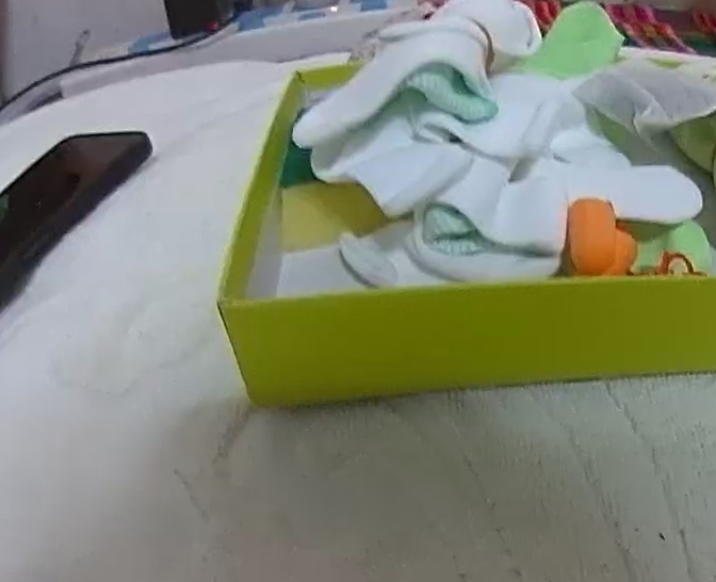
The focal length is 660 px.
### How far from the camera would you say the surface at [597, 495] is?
13.3 cm

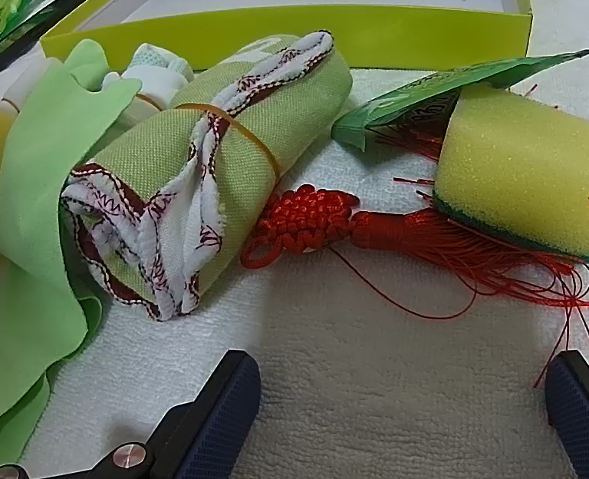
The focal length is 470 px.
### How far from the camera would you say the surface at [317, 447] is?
10.7 cm

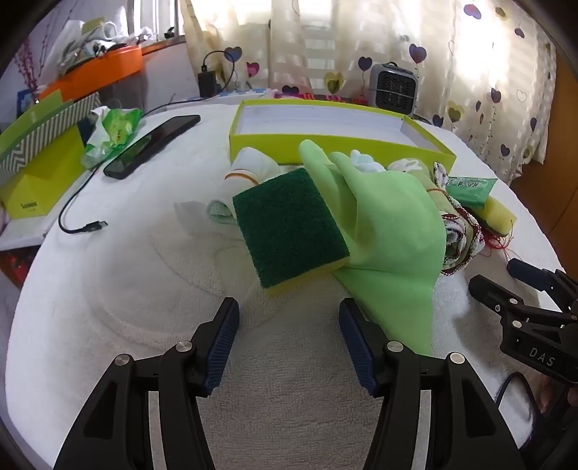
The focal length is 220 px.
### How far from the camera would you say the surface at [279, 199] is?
11.3 cm

